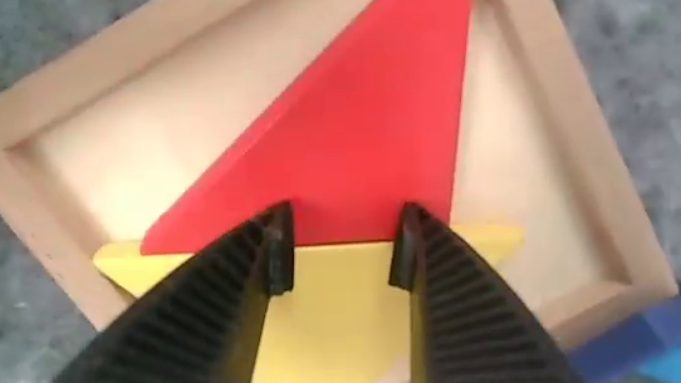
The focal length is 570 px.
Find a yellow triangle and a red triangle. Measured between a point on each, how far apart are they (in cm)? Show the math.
Yellow triangle: at (334, 333), depth ≈ 14.0 cm
Red triangle: at (357, 141), depth ≈ 12.4 cm
Offset in the image plane ≈ 4.8 cm
Depth offset = 14.0 − 12.4 = 1.6 cm
Total distance = √(offset in the image plane² + depth offset²) = √(4.8² + 1.6²) = 5.1 cm
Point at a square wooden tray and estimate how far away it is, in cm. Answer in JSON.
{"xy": [89, 147], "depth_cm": 12.6}
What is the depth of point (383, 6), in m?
0.116
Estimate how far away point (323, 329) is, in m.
0.139
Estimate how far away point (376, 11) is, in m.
0.116
